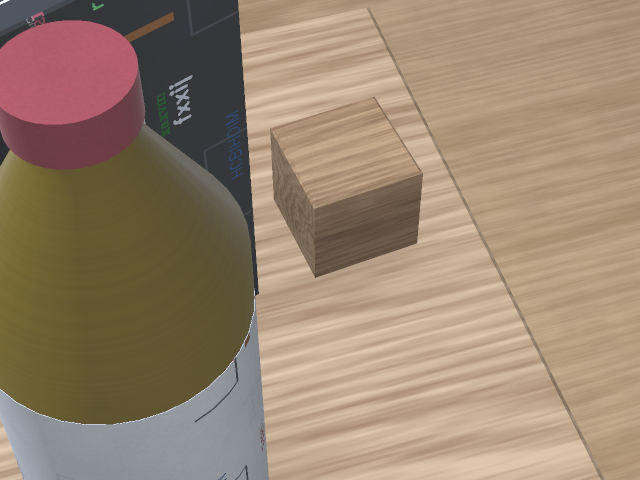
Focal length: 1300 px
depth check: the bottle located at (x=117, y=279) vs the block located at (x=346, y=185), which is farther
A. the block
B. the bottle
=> A
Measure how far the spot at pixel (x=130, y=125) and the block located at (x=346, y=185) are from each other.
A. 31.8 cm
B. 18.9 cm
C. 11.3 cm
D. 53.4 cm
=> B
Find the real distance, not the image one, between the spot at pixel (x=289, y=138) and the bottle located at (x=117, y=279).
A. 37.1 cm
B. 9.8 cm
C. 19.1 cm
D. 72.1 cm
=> C
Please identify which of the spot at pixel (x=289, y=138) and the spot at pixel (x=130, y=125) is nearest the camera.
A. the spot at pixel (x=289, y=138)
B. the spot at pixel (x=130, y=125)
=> B
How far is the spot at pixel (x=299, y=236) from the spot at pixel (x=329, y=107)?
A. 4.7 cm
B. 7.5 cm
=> B
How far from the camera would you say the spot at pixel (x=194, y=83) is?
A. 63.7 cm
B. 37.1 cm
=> B
